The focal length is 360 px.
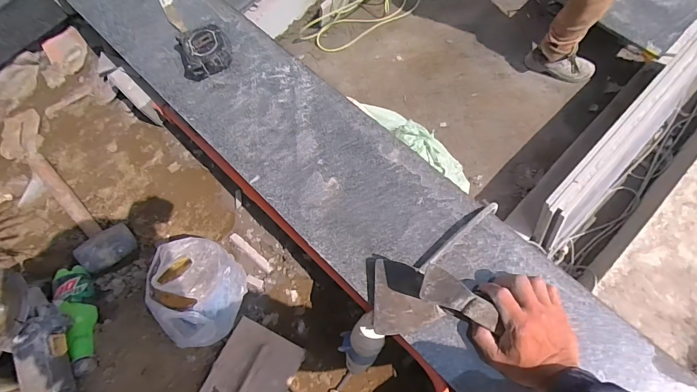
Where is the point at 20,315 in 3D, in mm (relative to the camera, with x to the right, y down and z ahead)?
(-451, 165, 501)

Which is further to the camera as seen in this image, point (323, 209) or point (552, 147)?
point (552, 147)

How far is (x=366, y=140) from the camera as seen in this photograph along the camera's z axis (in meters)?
0.576

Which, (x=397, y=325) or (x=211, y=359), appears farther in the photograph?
(x=211, y=359)

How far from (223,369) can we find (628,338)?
598 millimetres

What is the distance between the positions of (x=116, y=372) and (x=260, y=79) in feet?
1.737

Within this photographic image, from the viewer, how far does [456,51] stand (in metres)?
1.874

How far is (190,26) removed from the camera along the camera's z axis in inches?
27.29

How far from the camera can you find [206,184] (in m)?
0.746

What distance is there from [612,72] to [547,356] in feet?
6.091

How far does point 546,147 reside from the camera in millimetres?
1668

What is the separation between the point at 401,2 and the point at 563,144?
44.49 inches

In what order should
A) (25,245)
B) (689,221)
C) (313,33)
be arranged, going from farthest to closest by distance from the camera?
1. (313,33)
2. (689,221)
3. (25,245)

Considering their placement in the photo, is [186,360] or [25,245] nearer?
[186,360]

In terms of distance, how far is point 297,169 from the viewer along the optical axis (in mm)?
573

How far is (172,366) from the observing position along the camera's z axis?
60.5 centimetres

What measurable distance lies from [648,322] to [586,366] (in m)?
1.324

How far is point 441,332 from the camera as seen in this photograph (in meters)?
0.478

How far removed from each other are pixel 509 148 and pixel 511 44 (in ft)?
2.119

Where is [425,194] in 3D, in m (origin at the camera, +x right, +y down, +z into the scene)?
(0.114, -0.002, 0.537)

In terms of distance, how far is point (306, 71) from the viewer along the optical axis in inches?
24.83

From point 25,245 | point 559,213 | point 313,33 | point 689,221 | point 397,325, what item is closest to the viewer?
point 397,325

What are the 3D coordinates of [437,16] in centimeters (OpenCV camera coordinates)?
(48.7, -97.8, 198.2)
